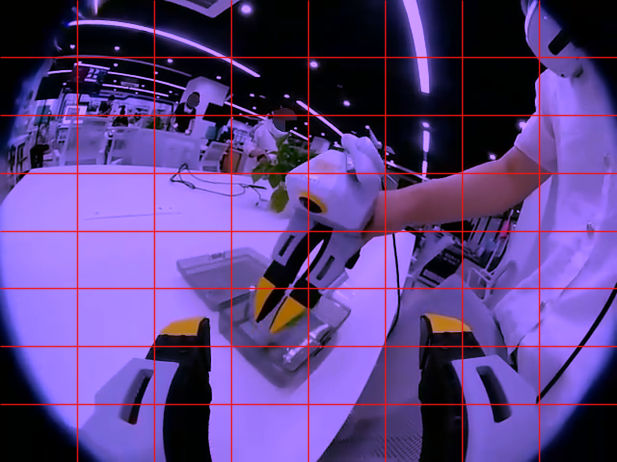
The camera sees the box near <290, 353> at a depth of twenty-three centimetres.
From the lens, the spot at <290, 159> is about seventy-two centimetres away.
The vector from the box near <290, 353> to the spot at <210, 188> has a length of seventy-eight centimetres.
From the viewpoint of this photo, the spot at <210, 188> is seventy-nine centimetres away.
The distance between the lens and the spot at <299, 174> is sixteen centimetres.
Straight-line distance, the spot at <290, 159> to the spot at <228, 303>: sixty-one centimetres.
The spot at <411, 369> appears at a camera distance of twenty-two centimetres.
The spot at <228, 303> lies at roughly twenty-two centimetres from the camera.
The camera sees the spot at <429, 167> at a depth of four hundred seventy-seven centimetres.
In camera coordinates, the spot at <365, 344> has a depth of twenty-nine centimetres.
